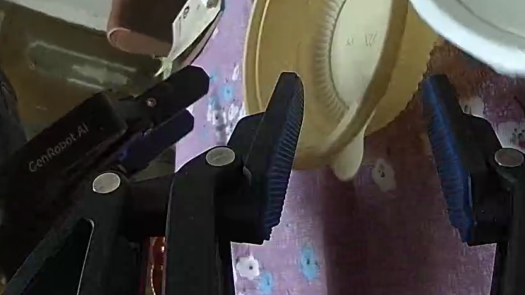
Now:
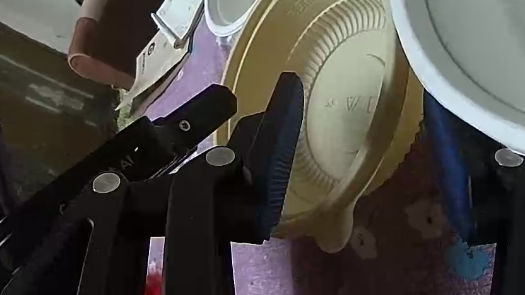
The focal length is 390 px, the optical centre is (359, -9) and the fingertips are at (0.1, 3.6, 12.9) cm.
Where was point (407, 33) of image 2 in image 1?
out of view
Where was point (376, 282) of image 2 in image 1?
[395, 213]
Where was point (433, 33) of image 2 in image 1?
out of view
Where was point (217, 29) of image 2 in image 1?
out of view
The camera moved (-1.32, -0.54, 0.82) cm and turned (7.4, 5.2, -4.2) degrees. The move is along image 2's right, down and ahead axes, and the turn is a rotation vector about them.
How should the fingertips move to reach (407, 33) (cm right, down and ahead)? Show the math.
Same point in image 1: out of view, so can't triangulate
Depth by eye ≈ 12.4 cm
Right of the camera = (x - centre x) · depth / focal length = (407 - 359) · 12.4 / 390 = 1.5 cm
Down from the camera = (y - centre y) · depth / focal length = (33 - (-9)) · 12.4 / 390 = 1.3 cm
From the fingertips = (right, down, depth) - fingertips = (1.5, 1.3, 12.4) - (0.1, 3.6, 12.9) = (1.4, -2.3, -0.5) cm
Between the fingers? no
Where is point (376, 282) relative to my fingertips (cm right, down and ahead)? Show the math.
Same point in image 1: (395, 213)
Lens distortion: noticeable, but triangulation still works here
With the camera's turn undone = (395, 213) rotated by (-7.4, -5.2, 4.2) degrees = (341, 286)
Disparity in x = 341 - 376 = -35 px
Pixels from centre = 341 - 359 = -18 px
Depth = (focal length · move right - pixels from centre · move ahead) / disparity = (390 · (-1.32) - (-18) · 0.82) / (-35) = (-514.8 - (-14.76)) / (-35) = -500.04 / (-35) = 14.3 cm
Right of the camera ≈ 0.8 cm
Down from the camera ≈ 13.5 cm
From the fingertips = (right, down, depth) - fingertips = (0.8, 13.5, 14.3) - (0.1, 3.6, 12.9) = (0.7, 9.9, 1.4) cm
Between the fingers? no
